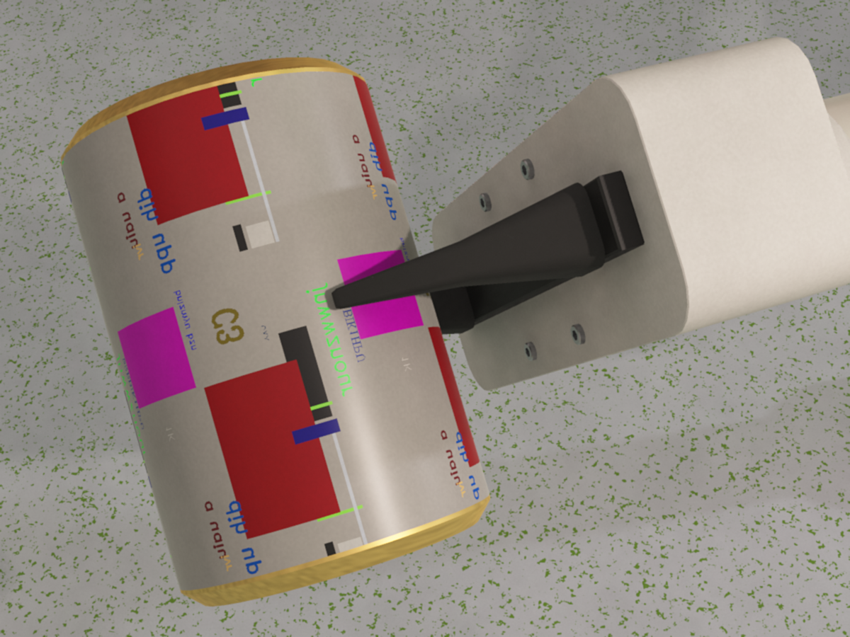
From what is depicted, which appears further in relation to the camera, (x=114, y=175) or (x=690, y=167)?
(x=114, y=175)

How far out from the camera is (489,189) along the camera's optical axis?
334 millimetres

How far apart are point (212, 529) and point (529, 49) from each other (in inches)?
24.25

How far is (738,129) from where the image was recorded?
10.02 inches

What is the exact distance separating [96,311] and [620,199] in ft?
1.591

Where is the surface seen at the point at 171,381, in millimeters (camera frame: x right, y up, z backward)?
(-53, -13, -270)

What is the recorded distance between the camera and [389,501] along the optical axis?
265 millimetres

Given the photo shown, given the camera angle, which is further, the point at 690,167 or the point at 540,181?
the point at 540,181

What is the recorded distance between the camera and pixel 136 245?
10.70 inches

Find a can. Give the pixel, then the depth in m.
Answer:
[256,335], 0.264 m

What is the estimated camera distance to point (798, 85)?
25.9 cm

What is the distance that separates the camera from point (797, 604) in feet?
1.799

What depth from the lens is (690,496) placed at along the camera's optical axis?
58.9 cm

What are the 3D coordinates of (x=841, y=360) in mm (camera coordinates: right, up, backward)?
(207, -21, -639)

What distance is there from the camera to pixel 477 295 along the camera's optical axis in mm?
346

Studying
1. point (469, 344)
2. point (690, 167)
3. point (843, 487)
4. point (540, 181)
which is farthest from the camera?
point (843, 487)

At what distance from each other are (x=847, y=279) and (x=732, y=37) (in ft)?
1.974

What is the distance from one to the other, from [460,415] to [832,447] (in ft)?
1.200
